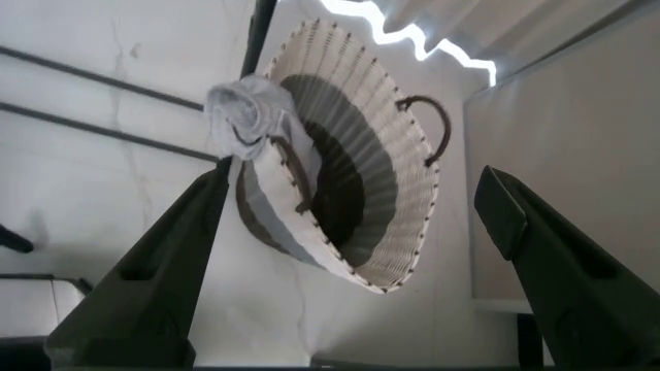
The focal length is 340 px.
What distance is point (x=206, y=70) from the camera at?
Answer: Maybe 1.023 m.
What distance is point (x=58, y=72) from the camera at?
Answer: Maybe 0.872 m.
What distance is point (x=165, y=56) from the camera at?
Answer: Maybe 0.987 m.
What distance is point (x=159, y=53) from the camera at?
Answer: Maybe 0.982 m.
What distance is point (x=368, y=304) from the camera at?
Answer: Maybe 1.044 m.
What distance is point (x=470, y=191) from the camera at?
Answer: Maybe 1.276 m.
